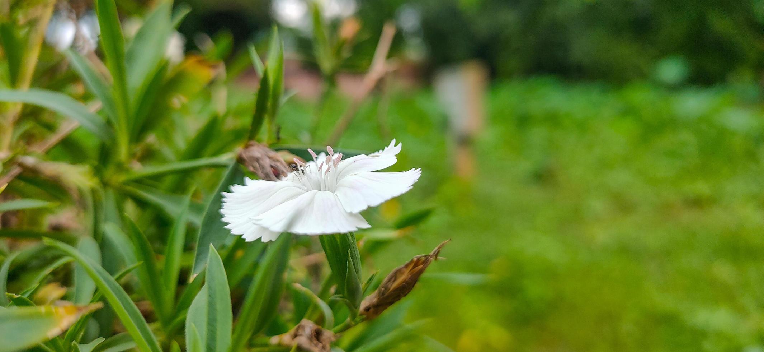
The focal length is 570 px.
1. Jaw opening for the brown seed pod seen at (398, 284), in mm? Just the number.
5
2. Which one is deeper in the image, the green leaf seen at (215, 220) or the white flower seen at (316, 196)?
green leaf
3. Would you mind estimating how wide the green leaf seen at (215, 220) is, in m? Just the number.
0.006
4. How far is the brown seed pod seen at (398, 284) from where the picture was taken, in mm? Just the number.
97
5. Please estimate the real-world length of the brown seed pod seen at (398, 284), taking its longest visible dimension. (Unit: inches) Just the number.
0.8
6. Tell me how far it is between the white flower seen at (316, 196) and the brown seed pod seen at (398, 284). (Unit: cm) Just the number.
2.0
